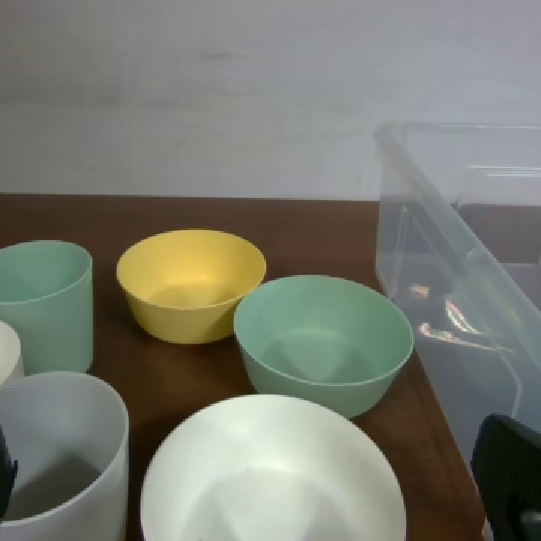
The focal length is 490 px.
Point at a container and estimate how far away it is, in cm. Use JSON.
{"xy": [325, 337], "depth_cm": 38.7}
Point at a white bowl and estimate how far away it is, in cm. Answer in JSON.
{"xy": [268, 472], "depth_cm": 27.5}
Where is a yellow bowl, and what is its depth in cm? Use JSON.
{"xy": [191, 269], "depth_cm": 44.7}
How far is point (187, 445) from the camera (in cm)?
25.1
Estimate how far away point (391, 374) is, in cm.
29.8
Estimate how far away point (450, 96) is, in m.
0.56
